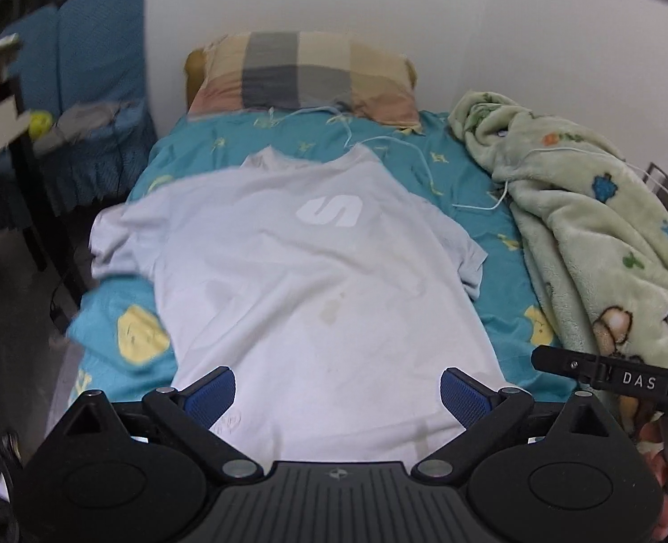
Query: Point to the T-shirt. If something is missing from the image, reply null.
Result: (300, 293)
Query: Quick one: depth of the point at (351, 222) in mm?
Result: 484
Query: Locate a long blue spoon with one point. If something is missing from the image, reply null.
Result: null
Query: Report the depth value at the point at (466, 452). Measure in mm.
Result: 62
